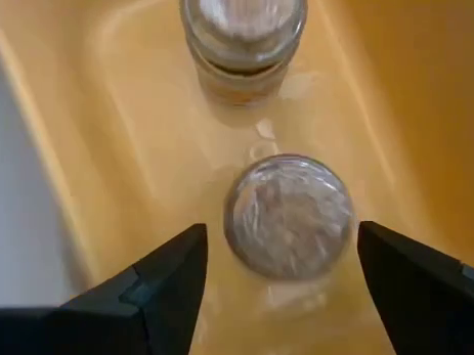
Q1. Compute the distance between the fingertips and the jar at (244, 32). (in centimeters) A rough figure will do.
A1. 6 centimeters

